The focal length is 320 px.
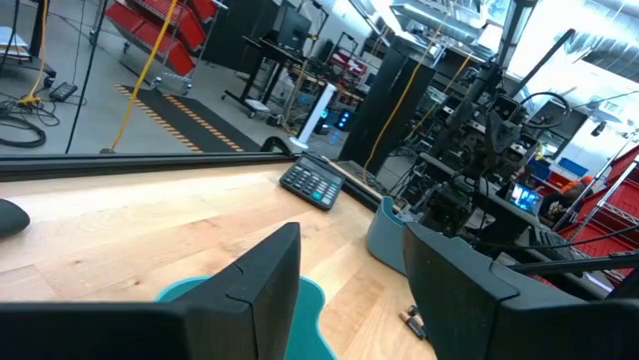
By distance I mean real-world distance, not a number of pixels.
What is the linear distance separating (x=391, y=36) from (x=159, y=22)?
3.459 m

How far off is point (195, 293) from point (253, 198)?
490mm

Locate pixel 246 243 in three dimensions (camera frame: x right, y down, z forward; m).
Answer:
(-0.100, 0.079, 0.423)

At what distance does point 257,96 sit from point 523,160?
526.9 centimetres

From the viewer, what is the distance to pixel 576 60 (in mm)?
3809

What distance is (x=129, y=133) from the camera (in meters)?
2.443

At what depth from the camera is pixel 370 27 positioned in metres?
5.169

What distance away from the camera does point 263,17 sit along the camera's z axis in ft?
16.984

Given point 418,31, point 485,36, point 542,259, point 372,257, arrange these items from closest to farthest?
point 372,257, point 542,259, point 485,36, point 418,31

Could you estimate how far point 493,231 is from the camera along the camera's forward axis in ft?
3.718

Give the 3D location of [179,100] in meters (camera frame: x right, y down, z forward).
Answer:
(-1.655, -0.956, 3.726)

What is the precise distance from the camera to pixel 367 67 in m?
5.244

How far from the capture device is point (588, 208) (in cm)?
253.7

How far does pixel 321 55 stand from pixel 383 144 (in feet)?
5.897

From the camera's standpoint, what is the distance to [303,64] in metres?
4.625

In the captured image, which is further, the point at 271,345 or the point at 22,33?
the point at 22,33

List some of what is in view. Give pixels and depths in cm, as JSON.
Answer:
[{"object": "calculator", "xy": [315, 183], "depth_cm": 69.1}]

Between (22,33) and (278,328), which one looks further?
(22,33)
